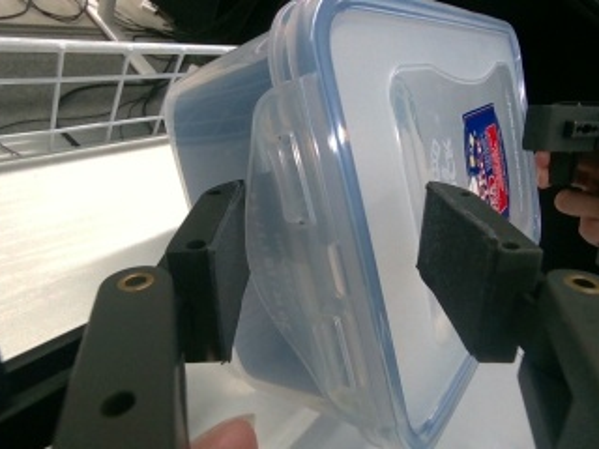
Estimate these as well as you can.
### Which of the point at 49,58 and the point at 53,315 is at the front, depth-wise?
That would be the point at 53,315.

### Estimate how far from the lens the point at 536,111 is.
Roughly 207 millimetres from the viewpoint.

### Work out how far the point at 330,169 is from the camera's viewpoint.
It's roughly 97 millimetres from the lens.

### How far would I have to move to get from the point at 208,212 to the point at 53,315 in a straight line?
roughly 79 millimetres

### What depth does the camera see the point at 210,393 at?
Roughly 143 millimetres.

